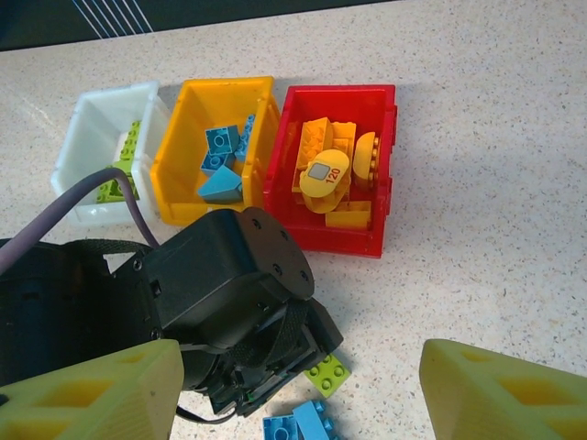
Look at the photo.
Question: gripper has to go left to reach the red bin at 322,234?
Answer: no

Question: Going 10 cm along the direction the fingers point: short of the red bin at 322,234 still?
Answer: yes

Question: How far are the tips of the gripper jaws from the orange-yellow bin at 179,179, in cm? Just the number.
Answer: 38.8

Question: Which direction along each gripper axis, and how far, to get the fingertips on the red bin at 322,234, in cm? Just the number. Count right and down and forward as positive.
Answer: (2.5, 10.0, 25.6)

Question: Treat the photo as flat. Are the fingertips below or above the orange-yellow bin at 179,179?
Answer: below

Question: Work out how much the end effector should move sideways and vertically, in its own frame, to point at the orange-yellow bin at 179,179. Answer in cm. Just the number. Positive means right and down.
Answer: (-14.5, 7.4)

